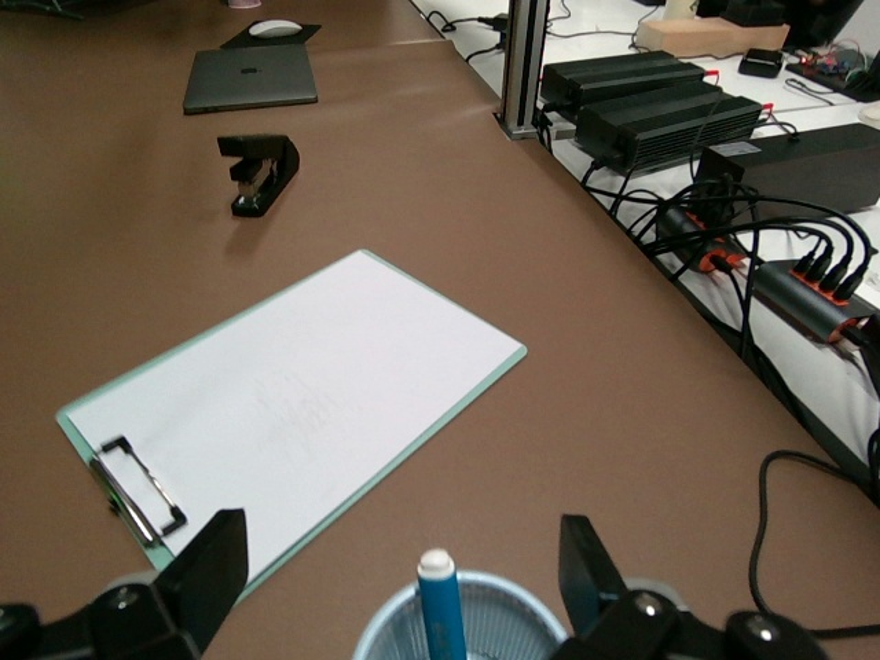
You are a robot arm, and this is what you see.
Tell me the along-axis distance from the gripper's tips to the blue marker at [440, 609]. about 36 mm
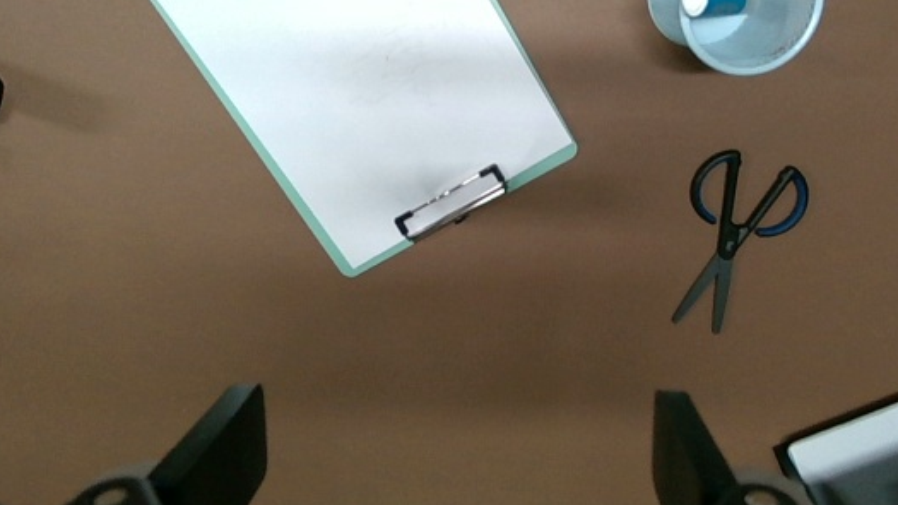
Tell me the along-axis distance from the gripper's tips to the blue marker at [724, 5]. about 274 mm
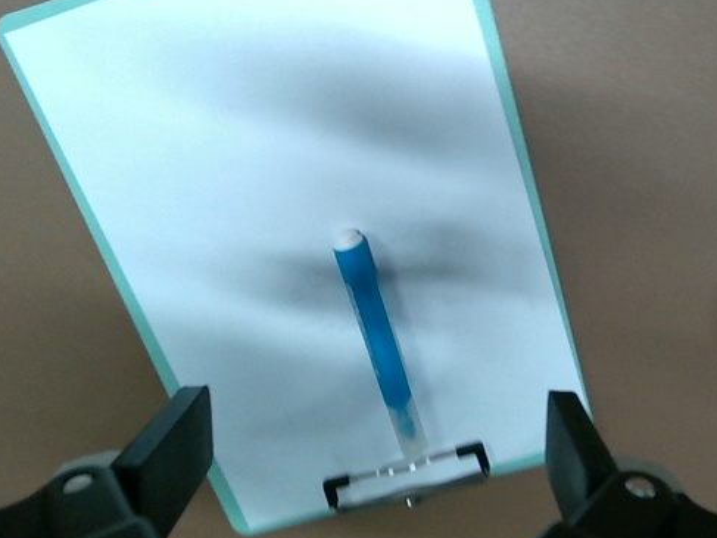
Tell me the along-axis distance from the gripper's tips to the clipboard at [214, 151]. about 123 mm
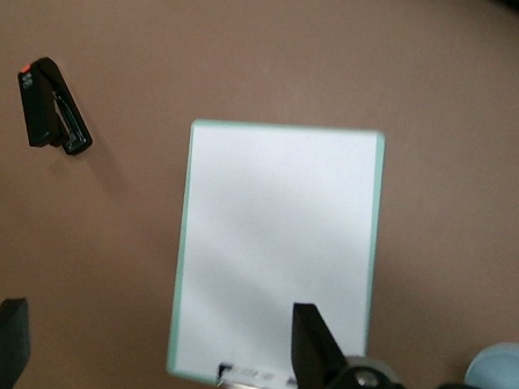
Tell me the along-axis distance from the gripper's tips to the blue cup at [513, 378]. about 199 mm
